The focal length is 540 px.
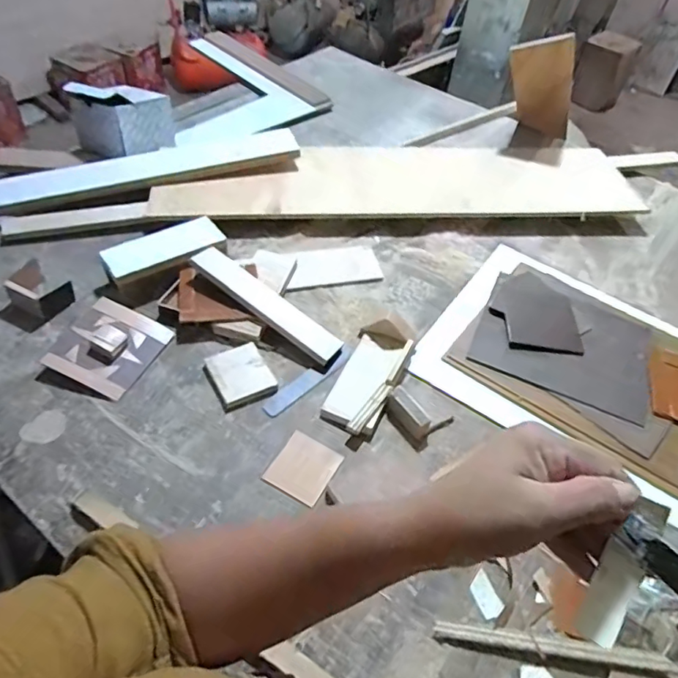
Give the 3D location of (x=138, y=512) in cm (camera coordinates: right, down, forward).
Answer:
(-21.3, 18.4, 57.1)

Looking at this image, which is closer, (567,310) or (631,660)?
(631,660)

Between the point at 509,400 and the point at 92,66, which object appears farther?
the point at 92,66

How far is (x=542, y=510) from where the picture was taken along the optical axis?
0.867 ft

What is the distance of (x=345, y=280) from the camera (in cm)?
82.7

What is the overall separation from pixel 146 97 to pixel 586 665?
3.311ft

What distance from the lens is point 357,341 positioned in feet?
2.443

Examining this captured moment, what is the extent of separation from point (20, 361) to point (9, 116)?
2083 millimetres

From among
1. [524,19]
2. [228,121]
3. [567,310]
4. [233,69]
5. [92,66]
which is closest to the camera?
[567,310]

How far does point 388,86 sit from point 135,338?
3.293 feet

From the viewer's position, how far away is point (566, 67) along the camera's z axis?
3.343 ft

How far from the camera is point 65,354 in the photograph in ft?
2.191

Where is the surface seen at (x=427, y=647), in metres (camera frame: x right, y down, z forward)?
(0.084, 0.290, 0.506)

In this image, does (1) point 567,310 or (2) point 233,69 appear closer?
(1) point 567,310

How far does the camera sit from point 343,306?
2.602 feet

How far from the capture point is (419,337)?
2.504 ft

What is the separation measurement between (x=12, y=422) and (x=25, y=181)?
45.5 cm

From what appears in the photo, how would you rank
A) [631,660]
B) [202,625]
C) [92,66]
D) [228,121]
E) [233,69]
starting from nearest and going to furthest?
[202,625], [631,660], [228,121], [233,69], [92,66]

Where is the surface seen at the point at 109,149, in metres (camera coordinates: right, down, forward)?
(-0.387, -0.319, 0.909)

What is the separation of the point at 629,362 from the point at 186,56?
2339mm

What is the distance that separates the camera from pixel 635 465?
2.171 ft

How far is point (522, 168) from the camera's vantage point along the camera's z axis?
1029 mm

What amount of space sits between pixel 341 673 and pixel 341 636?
0.097 ft
